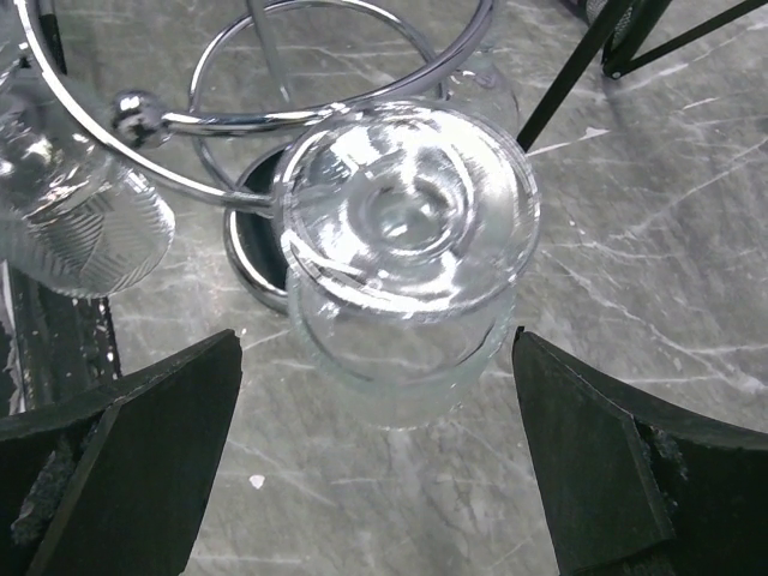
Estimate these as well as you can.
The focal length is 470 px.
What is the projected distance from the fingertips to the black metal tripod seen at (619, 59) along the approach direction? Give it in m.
0.321 meters more.
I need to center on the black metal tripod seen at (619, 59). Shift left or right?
Right!
